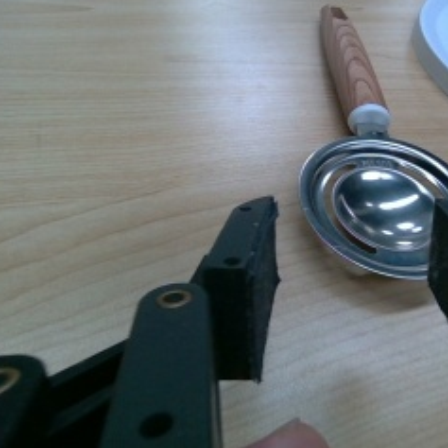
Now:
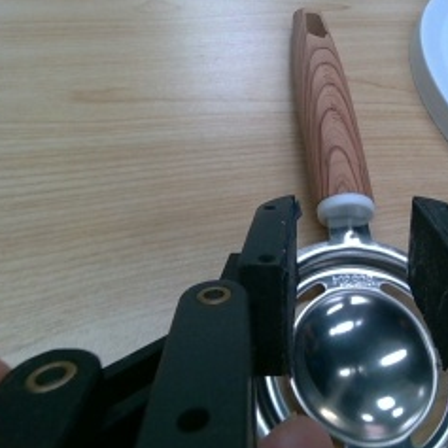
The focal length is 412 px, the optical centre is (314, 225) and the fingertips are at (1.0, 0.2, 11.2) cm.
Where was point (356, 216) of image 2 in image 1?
[378, 124]
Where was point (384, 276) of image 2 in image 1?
[403, 161]
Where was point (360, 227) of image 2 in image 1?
[381, 133]
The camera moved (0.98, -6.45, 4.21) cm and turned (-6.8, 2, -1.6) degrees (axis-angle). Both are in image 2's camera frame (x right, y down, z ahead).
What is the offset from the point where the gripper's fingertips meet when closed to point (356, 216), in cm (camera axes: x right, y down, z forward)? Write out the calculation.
Match in image 1: (378, 124)
Lens distortion: small
Corrected for the turn = (378, 124) rotated by (6.8, -2, 1.6) degrees = (369, 73)
Shift in y = 73 - 216 = -143 px
Pixels from centre = 73 - 225 = -152 px
Depth = (focal length × move down - pixels from centre × move ahead) / shift = (412 × (-6.45) - (-152) × 4.21) / (-143) = (-2657.4 - (-639.92)) / (-143) = -2017.48 / (-143) = 14.1 cm
Right of the camera = (x - centre x) × depth / focal length = (356 - 314) × 14.1 / 412 = 1.4 cm
Down from the camera = (y - centre y) × depth / focal length = (216 - 225) × 14.1 / 412 = -0.3 cm
Offset = (right, down, depth) - fingertips = (1.4, -0.3, 14.1) - (1.0, 0.2, 11.2) = (0.4, -0.5, 2.9) cm
Between the fingers? no
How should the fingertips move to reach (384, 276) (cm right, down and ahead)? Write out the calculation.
Match in image 1: (403, 161)
Lens distortion: small
Corrected for the turn = (403, 161) rotated by (6.8, -2, 1.6) degrees = (393, 113)
Shift in y = 113 - 276 = -163 px
Pixels from centre = 113 - 225 = -112 px
Depth = (focal length × move down - pixels from centre × move ahead) / shift = (412 × (-6.45) - (-112) × 4.21) / (-163) = (-2657.4 - (-471.52)) / (-163) = -2185.88 / (-163) = 13.4 cm
Right of the camera = (x - centre x) × depth / focal length = (384 - 314) × 13.4 / 412 = 2.3 cm
Down from the camera = (y - centre y) × depth / focal length = (276 - 225) × 13.4 / 412 = 1.7 cm
Offset = (right, down, depth) - fingertips = (2.3, 1.7, 13.4) - (1.0, 0.2, 11.2) = (1.3, 1.5, 2.2) cm
Between the fingers? no
